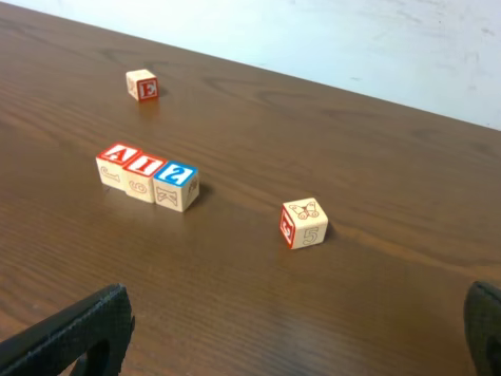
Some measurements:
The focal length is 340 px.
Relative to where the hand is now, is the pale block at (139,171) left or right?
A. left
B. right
A
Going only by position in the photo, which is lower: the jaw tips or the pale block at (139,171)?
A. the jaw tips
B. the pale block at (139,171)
A
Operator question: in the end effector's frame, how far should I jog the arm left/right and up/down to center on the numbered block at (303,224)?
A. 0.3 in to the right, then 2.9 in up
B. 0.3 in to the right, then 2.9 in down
B
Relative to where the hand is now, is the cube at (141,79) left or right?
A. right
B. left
B
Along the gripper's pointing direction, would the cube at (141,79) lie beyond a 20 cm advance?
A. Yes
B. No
A
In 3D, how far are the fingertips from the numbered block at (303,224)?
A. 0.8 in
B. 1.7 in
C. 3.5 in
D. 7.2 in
D
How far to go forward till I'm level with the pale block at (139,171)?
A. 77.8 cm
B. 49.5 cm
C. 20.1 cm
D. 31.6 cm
C
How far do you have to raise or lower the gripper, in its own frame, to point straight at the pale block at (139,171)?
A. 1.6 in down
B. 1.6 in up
A
